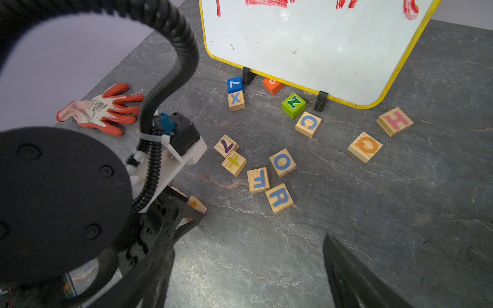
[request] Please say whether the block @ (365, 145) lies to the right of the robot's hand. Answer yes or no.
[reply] yes
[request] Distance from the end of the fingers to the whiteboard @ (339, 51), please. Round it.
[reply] My estimate: 26 centimetres.
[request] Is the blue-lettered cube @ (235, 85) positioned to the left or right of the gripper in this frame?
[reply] Left for the blue-lettered cube @ (235, 85).
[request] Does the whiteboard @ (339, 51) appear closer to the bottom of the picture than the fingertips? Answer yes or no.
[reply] No.
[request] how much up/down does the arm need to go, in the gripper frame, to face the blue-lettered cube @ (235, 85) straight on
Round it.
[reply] Approximately 4 centimetres up.
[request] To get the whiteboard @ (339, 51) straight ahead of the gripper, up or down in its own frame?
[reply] It's up in the gripper's frame.
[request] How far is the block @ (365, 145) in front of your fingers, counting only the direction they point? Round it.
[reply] Around 16 centimetres to go.
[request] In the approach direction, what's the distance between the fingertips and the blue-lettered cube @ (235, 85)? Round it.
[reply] 29 centimetres.
